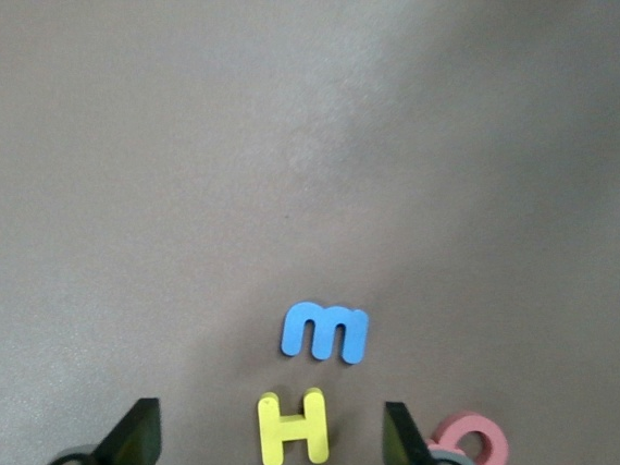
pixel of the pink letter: (471, 444)
